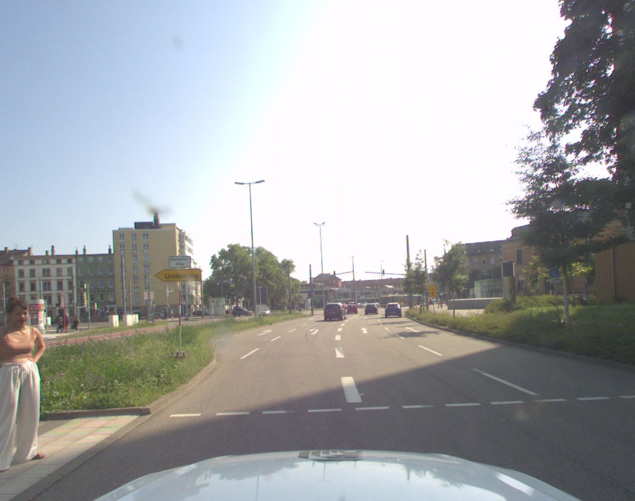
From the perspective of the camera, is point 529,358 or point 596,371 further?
point 529,358

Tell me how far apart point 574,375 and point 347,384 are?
4579 mm

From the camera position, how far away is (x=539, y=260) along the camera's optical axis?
1152cm

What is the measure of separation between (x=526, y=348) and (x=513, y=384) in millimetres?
6151

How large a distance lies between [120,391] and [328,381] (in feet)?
12.3

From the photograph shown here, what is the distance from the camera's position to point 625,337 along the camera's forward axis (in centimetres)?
843

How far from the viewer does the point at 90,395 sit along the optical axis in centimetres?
613

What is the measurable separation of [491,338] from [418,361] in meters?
6.43

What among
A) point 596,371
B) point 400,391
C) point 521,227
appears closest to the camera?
point 400,391

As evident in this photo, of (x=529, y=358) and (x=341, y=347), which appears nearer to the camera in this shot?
(x=529, y=358)

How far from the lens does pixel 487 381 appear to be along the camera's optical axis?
7.10 metres

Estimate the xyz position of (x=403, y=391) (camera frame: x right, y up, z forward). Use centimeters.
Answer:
(151, -246, 660)

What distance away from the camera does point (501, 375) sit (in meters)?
7.79

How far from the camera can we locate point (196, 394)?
673 cm

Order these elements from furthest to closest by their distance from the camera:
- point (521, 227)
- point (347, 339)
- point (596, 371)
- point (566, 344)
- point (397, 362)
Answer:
point (347, 339) → point (521, 227) → point (566, 344) → point (397, 362) → point (596, 371)

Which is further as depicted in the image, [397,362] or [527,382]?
[397,362]

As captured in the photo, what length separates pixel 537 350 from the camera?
11.5 metres

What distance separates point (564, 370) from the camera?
801cm

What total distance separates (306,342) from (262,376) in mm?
7555

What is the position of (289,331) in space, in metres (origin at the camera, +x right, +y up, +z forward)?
(-1.75, -5.00, 23.78)

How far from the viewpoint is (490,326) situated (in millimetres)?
15255

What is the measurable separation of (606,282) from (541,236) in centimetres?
2384

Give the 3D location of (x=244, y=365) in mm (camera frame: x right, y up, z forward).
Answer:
(-1964, -3026, 10139)
